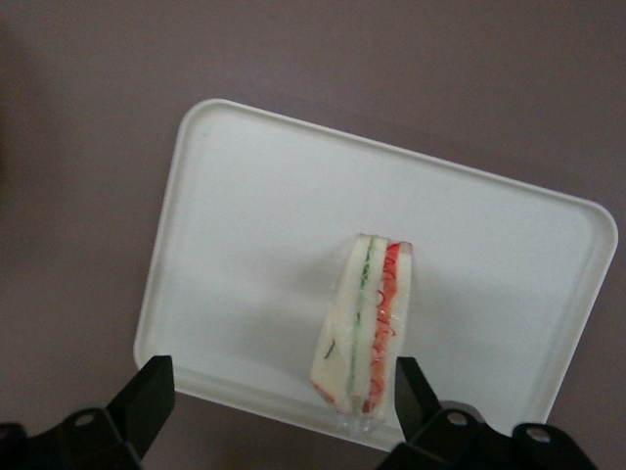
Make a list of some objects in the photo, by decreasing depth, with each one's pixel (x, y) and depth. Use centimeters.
1. white tray: [262, 211], 33.7 cm
2. wrapped sandwich: [360, 340], 27.3 cm

